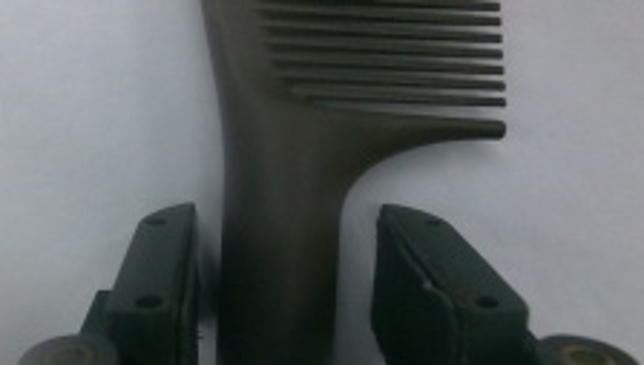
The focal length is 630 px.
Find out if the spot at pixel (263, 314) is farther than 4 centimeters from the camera yes
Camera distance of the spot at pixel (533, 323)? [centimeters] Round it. approximately 11 centimeters
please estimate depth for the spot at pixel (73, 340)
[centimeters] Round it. approximately 6 centimeters
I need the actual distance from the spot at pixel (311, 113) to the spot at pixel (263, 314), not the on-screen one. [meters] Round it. approximately 0.03 meters
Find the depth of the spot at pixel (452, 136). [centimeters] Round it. approximately 10 centimeters
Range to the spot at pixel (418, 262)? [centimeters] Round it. approximately 8 centimeters
